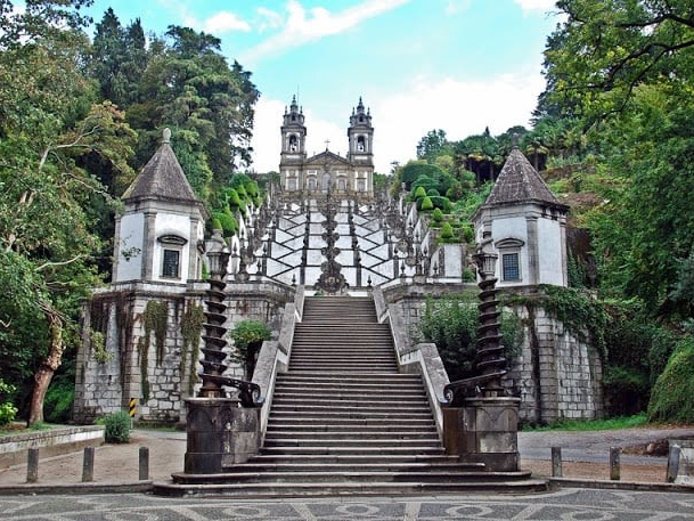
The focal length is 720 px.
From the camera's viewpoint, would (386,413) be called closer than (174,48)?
Yes

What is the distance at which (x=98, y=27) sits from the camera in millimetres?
53512

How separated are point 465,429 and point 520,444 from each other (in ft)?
22.9

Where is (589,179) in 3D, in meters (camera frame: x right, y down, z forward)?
(9.91, -3.30, 29.59)

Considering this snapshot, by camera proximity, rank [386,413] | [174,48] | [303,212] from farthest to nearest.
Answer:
[303,212] → [174,48] → [386,413]

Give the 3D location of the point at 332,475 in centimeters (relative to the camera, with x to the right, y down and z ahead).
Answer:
(-25, 360, 1210)

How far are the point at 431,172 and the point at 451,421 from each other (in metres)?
58.4

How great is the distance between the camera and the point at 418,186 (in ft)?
211

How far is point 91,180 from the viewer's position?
20267 mm

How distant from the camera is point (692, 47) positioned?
14.5m

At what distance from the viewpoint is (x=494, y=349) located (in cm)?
1321

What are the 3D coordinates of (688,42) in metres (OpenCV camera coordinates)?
(6.48, -4.13, 13.73)

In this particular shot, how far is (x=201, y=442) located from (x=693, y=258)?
32.6 feet

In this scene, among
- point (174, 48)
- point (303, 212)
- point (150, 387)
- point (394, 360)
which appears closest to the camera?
point (394, 360)

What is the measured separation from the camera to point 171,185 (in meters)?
28.9

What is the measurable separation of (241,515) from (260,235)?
153 feet

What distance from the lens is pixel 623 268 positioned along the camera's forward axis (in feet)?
60.5

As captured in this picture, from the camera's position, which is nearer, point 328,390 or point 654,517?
point 654,517

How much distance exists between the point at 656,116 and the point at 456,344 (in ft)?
31.9

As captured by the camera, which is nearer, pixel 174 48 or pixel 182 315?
pixel 182 315

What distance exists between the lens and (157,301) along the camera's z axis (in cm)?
2630

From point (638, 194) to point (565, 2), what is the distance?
4.66 metres

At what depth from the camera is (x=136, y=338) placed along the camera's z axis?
84.7 ft
